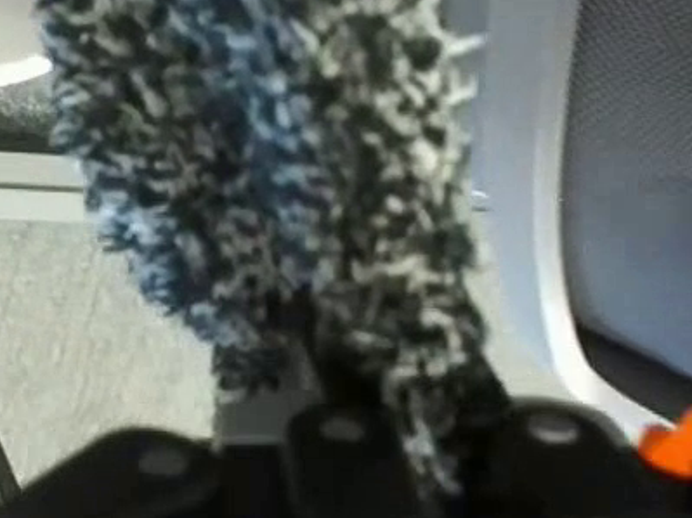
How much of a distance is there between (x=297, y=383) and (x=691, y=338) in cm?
39.4

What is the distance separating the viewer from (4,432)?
168.1 cm

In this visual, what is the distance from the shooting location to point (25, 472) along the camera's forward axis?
1.742 m

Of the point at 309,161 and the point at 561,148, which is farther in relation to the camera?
the point at 561,148

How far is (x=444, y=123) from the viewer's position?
0.135 m

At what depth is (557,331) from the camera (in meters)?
0.555

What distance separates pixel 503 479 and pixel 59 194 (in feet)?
4.472

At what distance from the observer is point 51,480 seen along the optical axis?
116 millimetres

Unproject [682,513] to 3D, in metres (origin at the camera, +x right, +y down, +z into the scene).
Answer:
(0.027, 0.021, 0.113)

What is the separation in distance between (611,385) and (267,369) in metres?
0.446

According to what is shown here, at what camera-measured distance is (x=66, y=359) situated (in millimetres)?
1656

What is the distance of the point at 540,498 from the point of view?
0.401 feet

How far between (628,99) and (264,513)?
1.208 ft

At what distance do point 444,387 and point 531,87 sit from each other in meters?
0.350

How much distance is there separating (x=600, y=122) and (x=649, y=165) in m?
0.023

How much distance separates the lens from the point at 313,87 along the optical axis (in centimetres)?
13.2

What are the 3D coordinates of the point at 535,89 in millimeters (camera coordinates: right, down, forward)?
(67, -62, 479)

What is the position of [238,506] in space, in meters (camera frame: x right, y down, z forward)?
(-0.011, 0.024, 0.123)

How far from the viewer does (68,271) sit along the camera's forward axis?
5.146ft

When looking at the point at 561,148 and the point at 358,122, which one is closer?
the point at 358,122
